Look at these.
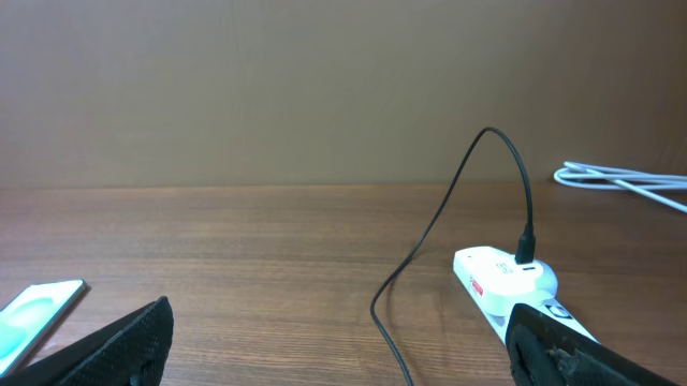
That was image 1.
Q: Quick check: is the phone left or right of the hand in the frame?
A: left
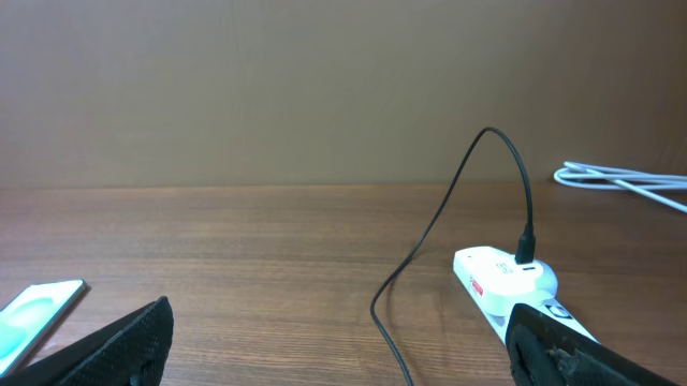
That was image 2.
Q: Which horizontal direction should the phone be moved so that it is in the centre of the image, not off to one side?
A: right
